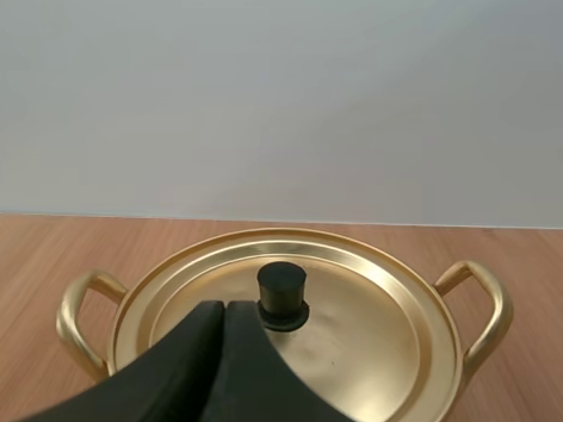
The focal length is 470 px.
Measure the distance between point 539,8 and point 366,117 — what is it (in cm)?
15.3

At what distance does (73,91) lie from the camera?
1.268 feet

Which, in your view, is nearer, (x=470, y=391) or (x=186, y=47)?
(x=470, y=391)

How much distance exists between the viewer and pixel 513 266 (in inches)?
15.58

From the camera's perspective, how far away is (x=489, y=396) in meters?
0.280

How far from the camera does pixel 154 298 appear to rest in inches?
9.51

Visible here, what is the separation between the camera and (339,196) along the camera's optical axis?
1.433ft

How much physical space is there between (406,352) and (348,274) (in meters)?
0.061

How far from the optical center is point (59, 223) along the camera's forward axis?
0.440 metres

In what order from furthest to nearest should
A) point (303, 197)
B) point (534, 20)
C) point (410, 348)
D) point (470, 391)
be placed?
point (303, 197) → point (534, 20) → point (470, 391) → point (410, 348)

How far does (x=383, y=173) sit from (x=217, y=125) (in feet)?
0.509

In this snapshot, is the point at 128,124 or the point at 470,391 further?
the point at 128,124

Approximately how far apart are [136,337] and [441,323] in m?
0.146

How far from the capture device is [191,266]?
0.878 feet

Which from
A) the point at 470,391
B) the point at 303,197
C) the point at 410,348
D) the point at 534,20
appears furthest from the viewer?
the point at 303,197

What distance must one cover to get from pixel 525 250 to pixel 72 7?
43.1cm

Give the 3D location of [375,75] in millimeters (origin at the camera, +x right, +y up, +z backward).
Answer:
(77, 111, -378)

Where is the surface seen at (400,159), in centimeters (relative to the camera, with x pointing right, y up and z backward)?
(10.6, 4.7, -41.6)

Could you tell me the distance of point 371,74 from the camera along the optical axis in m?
0.378

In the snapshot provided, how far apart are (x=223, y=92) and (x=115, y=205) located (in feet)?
0.516

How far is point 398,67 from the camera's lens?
0.375m

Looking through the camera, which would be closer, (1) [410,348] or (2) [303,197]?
(1) [410,348]

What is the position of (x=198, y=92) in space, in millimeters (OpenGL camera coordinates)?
(-69, 100, -386)
